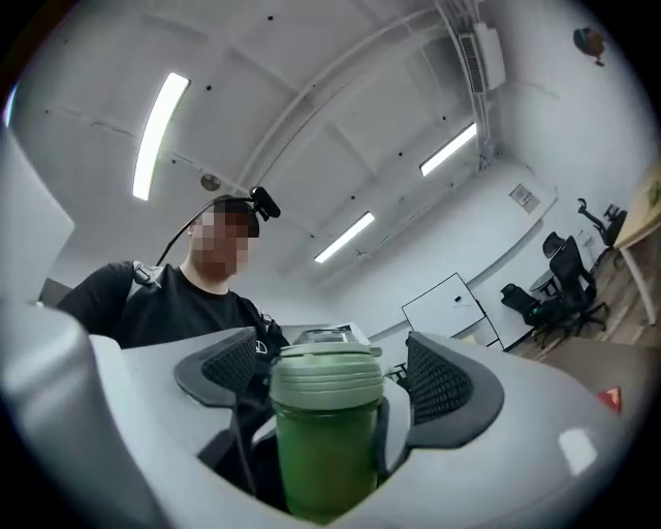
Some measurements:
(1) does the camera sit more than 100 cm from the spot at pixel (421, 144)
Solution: yes
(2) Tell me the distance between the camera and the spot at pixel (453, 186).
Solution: ~239 cm
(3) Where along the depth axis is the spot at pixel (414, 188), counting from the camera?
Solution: ~267 cm
